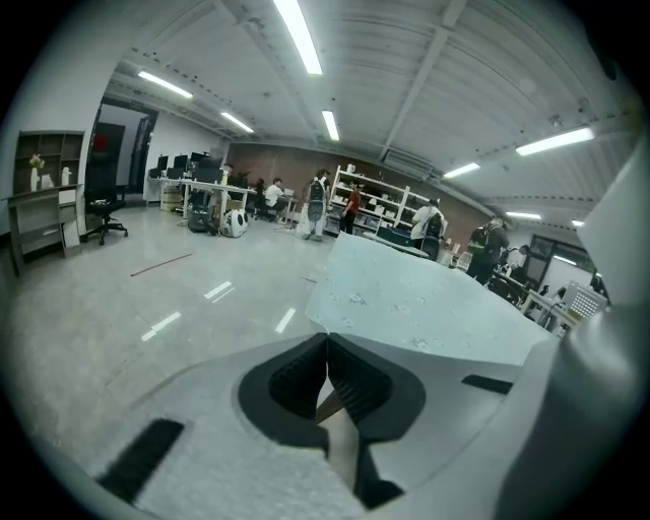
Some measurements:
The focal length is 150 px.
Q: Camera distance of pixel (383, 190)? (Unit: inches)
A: 159.2
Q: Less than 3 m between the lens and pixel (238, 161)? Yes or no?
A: No.
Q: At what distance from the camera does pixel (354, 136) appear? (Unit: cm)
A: 335.2
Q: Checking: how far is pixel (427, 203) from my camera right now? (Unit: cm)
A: 375.7
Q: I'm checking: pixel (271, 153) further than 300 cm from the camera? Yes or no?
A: Yes.
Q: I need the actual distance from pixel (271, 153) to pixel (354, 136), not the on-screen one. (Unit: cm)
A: 283.1
